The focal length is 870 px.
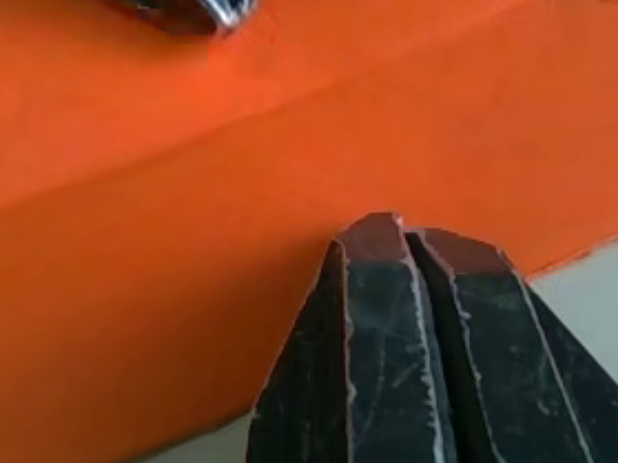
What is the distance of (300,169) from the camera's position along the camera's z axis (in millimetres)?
112

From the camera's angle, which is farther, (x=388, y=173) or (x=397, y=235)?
(x=388, y=173)

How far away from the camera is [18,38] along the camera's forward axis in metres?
0.124

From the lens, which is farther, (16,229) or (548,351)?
(16,229)

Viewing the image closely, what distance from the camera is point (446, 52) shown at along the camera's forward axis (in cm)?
12.3

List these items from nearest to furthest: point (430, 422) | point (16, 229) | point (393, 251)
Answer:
point (430, 422) < point (393, 251) < point (16, 229)

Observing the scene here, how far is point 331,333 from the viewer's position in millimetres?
73

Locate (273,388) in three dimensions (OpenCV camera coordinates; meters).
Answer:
(-0.003, 0.013, 0.077)

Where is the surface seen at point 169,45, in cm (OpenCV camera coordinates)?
(-2.0, -2.7, 12.4)

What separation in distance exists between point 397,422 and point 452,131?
0.202 ft

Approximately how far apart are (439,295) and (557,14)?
66 mm

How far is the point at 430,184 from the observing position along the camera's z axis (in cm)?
11.2

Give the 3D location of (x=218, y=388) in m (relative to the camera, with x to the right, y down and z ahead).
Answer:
(-0.010, 0.017, 0.097)

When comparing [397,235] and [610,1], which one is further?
[610,1]

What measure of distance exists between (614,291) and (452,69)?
0.124ft

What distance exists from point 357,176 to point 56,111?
0.136 ft

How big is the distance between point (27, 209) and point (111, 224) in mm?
11

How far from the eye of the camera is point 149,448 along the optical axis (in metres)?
0.095

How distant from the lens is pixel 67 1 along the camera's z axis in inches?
4.98

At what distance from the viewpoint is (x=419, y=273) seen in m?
0.084

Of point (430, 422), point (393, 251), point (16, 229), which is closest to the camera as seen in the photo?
point (430, 422)

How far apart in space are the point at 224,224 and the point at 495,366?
0.049 meters

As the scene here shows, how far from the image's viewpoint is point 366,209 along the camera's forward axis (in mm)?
110
